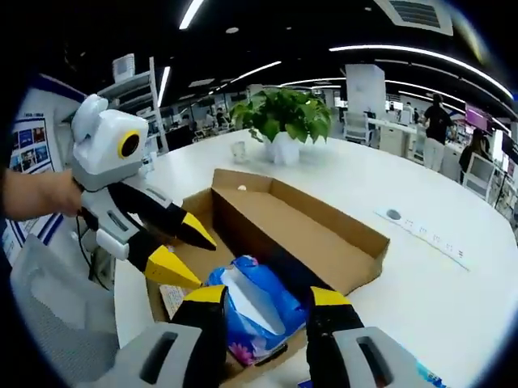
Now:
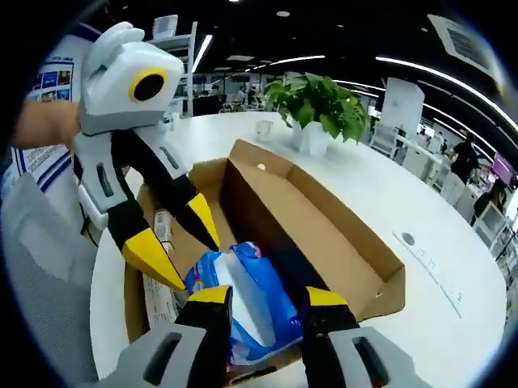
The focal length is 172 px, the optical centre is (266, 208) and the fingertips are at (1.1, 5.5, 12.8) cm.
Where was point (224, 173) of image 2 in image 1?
[212, 203]
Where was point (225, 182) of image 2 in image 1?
[215, 212]
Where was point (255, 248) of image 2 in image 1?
[252, 259]
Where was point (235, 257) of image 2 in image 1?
[237, 270]
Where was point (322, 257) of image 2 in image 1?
[313, 254]
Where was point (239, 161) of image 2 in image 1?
[222, 188]
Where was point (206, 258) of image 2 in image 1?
[214, 276]
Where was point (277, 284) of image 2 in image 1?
[277, 284]
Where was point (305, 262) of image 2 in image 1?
[294, 260]
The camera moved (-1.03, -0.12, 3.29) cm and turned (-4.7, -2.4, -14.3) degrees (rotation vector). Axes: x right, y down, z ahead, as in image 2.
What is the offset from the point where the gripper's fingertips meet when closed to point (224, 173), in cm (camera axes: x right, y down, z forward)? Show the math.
Match in image 1: (212, 203)
Lens distortion: small
With the camera's turn undone = (212, 203) rotated by (4.7, 2.4, 14.3) degrees = (224, 177)
Parallax in y = 177 - 173 = 4 px, too small to triangulate
Depth by eye: about 29.6 cm
Right of the camera: about -7.6 cm
Down from the camera: about -6.2 cm
From the fingertips = (right, down, depth) - fingertips = (-7.6, -6.2, 29.6) - (1.1, 5.5, 12.8) = (-8.7, -11.7, 16.8) cm
Is that point where the fingertips would close? no
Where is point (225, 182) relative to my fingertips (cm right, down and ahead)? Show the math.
Match in image 1: (215, 212)
Lens distortion: small
With the camera's turn undone = (215, 212) rotated by (4.7, 2.4, 14.3) degrees = (225, 186)
Parallax in y = 186 - 182 = 4 px, too small to triangulate
Depth by eye: about 30.2 cm
Right of the camera: about -7.5 cm
Down from the camera: about -4.7 cm
From the fingertips = (right, down, depth) - fingertips = (-7.5, -4.7, 30.2) - (1.1, 5.5, 12.8) = (-8.6, -10.2, 17.4) cm
Is that point where the fingertips would close? no
